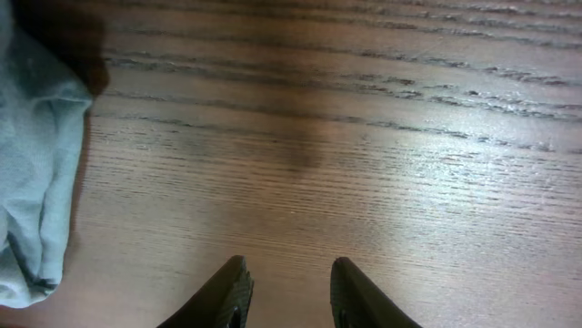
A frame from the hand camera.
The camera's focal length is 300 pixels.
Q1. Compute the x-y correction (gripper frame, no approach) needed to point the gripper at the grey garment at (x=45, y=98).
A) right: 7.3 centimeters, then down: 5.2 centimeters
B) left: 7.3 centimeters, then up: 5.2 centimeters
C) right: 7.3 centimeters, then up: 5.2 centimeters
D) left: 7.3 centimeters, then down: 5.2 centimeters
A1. B

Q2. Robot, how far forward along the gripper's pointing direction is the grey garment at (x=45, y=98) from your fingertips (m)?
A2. 0.016 meters

